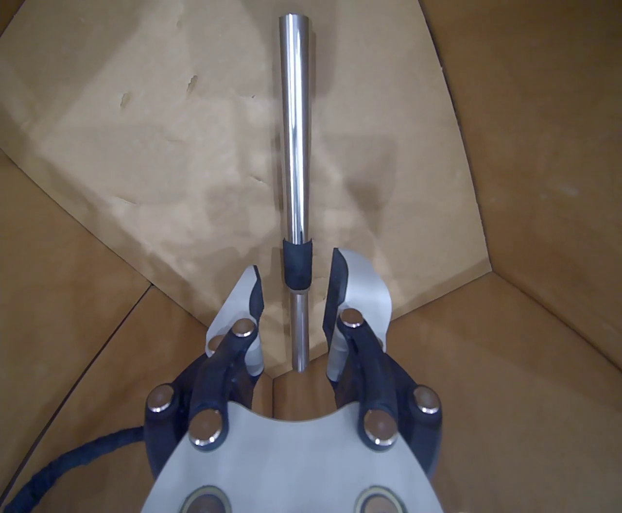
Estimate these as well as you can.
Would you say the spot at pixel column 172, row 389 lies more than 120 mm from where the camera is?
Nope.
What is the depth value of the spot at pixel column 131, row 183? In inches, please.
It's 4.9 in away.
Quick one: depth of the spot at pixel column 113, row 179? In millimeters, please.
The depth is 123 mm.
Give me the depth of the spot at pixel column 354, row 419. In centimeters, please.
Maybe 6.1 cm.
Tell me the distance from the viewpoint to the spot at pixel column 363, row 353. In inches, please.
The depth is 3.0 in.
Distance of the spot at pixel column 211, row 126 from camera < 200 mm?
Yep.
